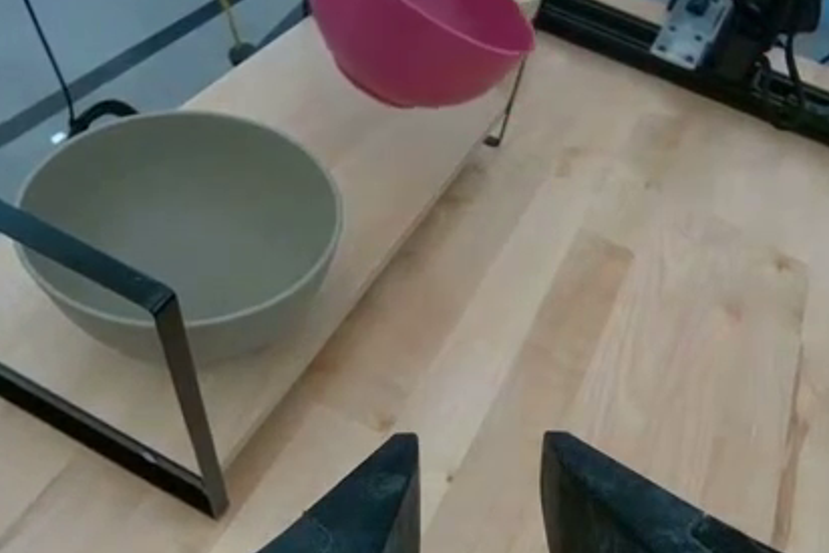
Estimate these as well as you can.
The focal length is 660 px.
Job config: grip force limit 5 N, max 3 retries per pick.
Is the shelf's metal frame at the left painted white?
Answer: No, the metal frame at the left is black.
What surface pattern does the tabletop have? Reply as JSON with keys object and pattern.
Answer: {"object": "tabletop", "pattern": "wood grain in joined planks"}
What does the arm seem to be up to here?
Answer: It looks like a bowl-handling job at a low shelf, though the gripper is open and holding nothing yet.
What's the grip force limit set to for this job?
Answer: 5 N
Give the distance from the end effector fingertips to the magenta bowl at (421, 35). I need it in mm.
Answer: roughly 310 mm
